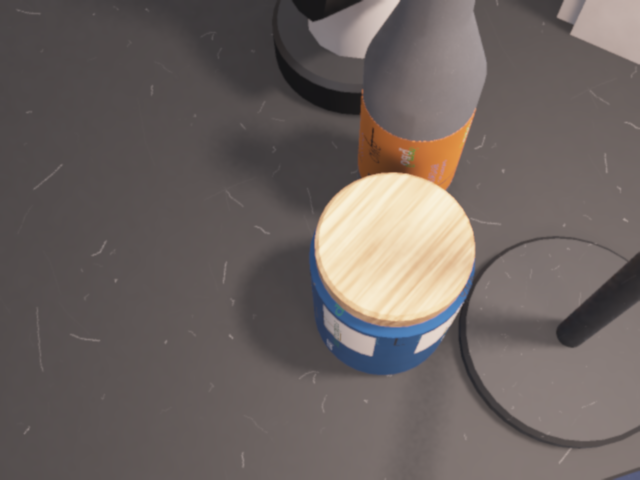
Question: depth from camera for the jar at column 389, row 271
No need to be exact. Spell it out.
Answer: Three hundred twenty-four millimetres

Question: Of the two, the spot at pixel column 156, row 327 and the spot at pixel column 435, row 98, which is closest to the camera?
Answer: The spot at pixel column 435, row 98

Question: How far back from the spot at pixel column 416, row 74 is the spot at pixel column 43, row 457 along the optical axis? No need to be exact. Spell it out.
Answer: Ninety-three millimetres

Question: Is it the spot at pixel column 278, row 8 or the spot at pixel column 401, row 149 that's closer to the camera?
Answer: The spot at pixel column 401, row 149

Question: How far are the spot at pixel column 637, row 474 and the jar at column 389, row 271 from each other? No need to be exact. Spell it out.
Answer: One thousand one hundred fifty-five millimetres

